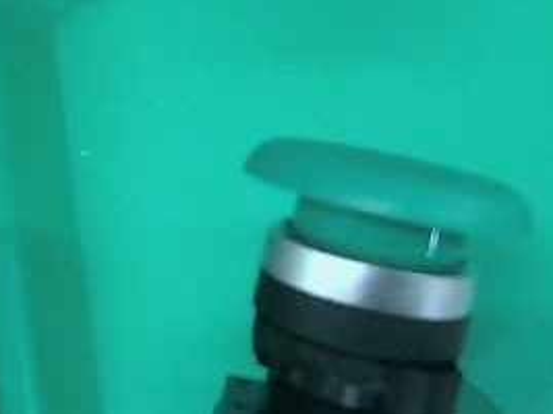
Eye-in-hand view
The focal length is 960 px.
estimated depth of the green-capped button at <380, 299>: 12 centimetres
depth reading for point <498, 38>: 21 centimetres
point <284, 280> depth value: 13 centimetres
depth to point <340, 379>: 13 centimetres
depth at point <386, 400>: 12 centimetres
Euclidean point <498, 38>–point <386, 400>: 11 centimetres
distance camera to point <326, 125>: 21 centimetres
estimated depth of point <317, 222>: 13 centimetres
